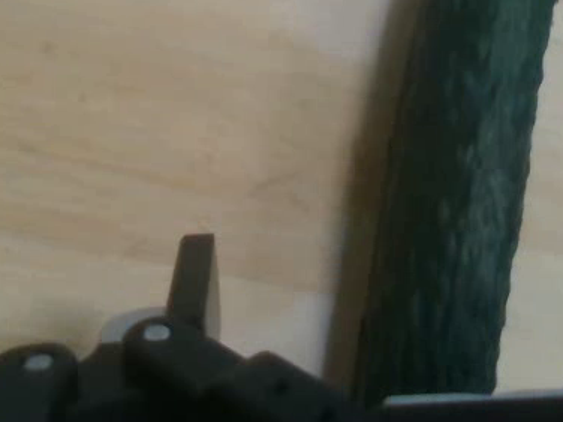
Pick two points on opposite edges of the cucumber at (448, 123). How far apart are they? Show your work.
Real span: about 3.7 cm
Edge pixels: (397, 115), (531, 137)
Apparent span = sqrt((531 - 397)^2 + (137 - 115)^2) = 136 px
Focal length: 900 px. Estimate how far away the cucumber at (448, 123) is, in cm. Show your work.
Distance = focal length * real span / apparent span = 900 * 3.7 / 136 = 24.5 cm
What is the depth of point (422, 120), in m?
0.248
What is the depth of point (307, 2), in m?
0.284
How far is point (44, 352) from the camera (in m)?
0.123
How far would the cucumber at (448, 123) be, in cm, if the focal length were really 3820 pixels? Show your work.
Distance = focal length * real span / apparent span = 3820 * 3.7 / 136 = 103.9 cm
